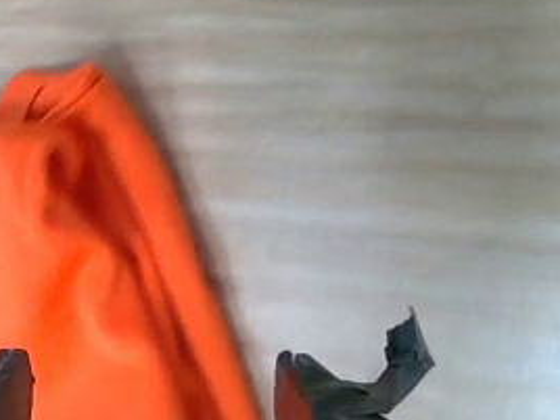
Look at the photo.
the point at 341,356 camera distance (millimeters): 211
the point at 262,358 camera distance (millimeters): 221
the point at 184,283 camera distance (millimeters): 210
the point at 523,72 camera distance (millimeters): 176
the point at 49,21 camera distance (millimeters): 219
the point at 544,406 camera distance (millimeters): 193
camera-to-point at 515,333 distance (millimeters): 191
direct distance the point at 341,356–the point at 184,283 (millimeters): 44
